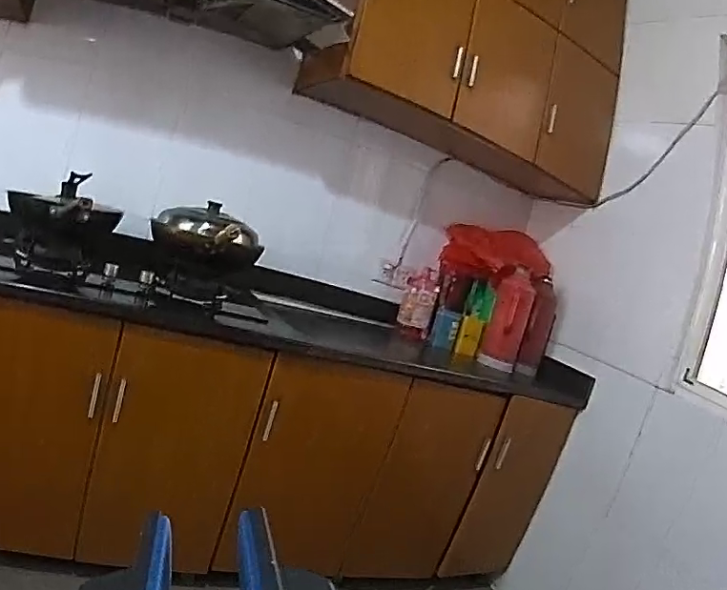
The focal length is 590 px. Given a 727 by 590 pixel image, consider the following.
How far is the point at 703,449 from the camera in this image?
5.072ft

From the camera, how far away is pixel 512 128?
6.206 ft

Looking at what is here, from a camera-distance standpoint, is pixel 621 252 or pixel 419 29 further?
pixel 621 252

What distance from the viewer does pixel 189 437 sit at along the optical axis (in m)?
1.36

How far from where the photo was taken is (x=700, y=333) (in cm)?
175.7

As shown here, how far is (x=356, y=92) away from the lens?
1749mm

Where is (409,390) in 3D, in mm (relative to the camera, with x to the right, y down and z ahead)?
(132, 259, 1626)

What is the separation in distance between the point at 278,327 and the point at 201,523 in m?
0.56

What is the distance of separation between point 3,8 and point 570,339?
218.0cm

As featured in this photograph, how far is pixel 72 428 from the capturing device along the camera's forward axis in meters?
1.21

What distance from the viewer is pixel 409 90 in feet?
5.54

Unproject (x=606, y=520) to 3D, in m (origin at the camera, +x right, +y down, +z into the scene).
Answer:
(0.857, 0.700, 1.762)

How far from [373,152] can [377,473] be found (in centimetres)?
110.5

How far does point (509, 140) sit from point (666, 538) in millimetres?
1339

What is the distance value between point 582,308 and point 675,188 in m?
0.58

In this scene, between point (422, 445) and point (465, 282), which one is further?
point (465, 282)

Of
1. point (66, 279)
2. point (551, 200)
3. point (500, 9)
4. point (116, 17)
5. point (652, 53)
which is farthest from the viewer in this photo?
point (551, 200)

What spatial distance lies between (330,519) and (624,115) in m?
1.83

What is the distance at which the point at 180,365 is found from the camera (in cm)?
131.2

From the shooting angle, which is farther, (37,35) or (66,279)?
(37,35)

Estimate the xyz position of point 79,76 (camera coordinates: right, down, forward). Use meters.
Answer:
(-0.819, -0.704, 1.574)

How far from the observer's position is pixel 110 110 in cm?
163.6

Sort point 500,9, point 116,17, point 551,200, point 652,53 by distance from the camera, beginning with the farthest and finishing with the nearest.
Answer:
point 551,200 > point 652,53 > point 500,9 > point 116,17
